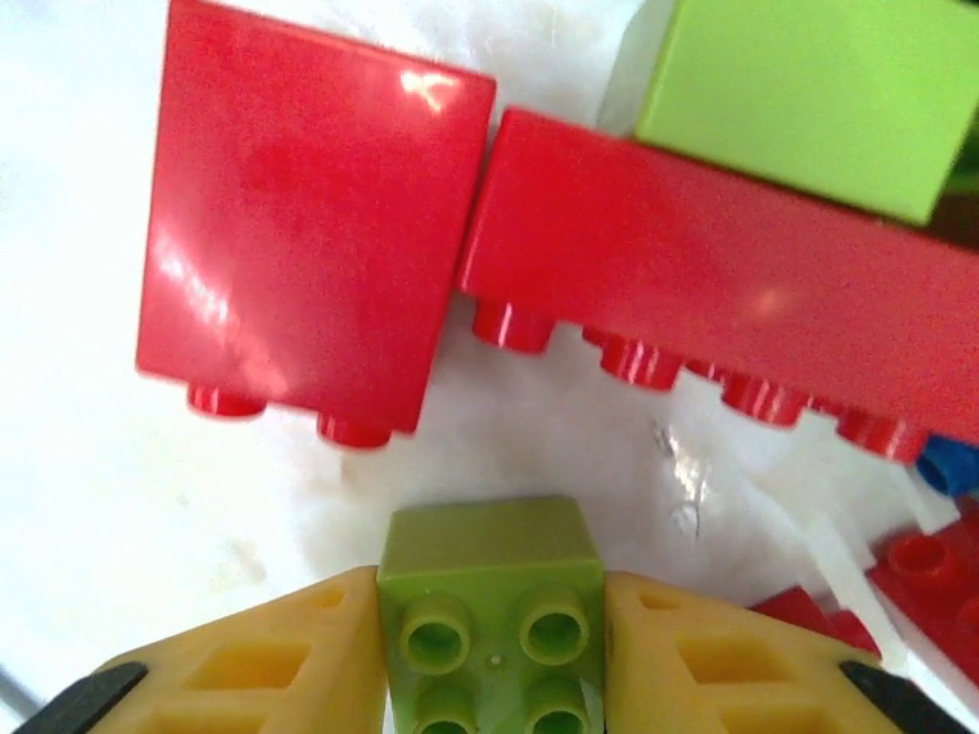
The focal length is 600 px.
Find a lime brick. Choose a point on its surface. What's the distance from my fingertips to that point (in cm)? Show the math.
Where the fingertips would meet: pixel (493, 600), depth ≈ 9.3 cm
Lime brick: pixel (491, 587), depth ≈ 8.2 cm
Ahead = object depth - fingertip depth = 8.2 - 9.3 = -1.1 cm
Right of the fingertips ≈ 0.0 cm
Down from the fingertips ≈ -0.6 cm
Distance = sqrt(ahead^2 + right^2 + down^2) = sqrt((-1.1)^2 + 0.0^2 + (-0.6)^2) = 1.3 cm
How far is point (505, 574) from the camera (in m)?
0.082
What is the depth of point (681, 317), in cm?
6.3
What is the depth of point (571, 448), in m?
0.101
